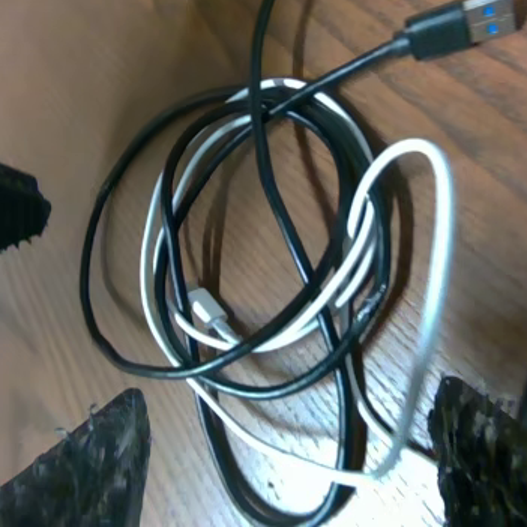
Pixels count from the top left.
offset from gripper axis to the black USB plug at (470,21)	right 6 centimetres, up 7 centimetres
